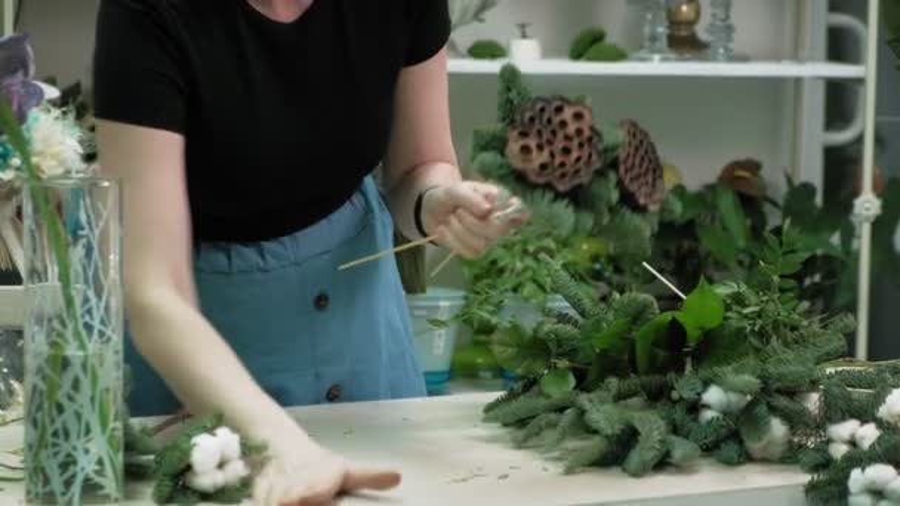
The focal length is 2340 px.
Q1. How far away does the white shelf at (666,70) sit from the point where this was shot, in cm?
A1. The depth is 412.3 centimeters.

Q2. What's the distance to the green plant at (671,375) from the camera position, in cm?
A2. Somewhere near 240.9 centimeters.

